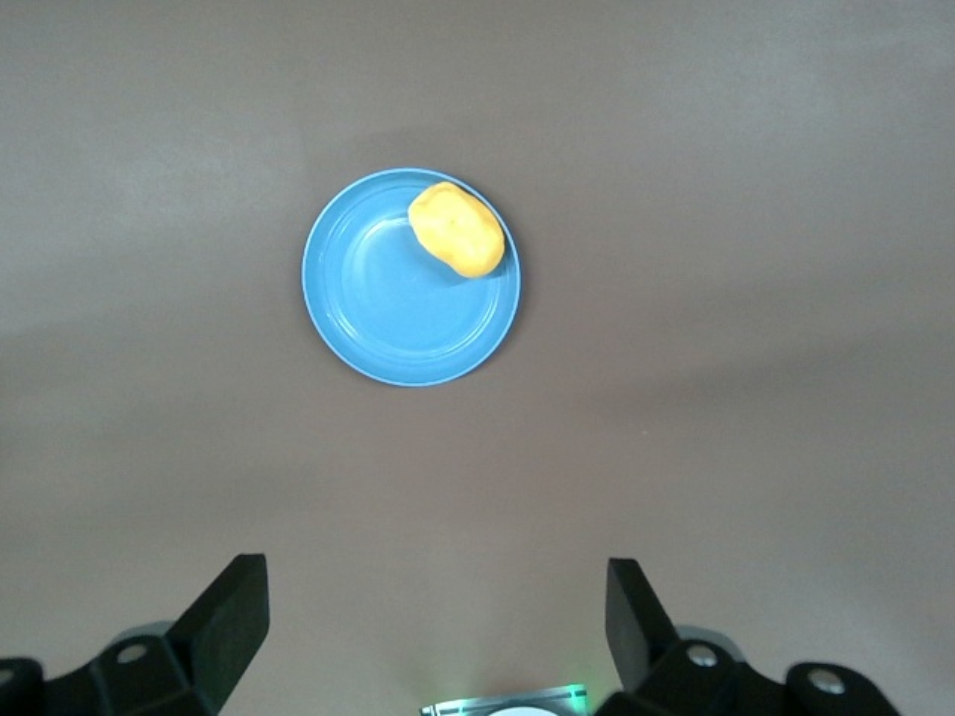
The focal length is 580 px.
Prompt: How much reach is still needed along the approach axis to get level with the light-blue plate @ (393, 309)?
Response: Around 40.0 cm forward.

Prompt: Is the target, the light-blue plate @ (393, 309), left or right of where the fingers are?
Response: Going by the photo, left.

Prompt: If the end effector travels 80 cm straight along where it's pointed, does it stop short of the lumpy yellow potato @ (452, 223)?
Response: No

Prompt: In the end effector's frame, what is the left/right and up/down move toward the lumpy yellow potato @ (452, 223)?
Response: It's 1.0 cm left and 13.7 cm up.

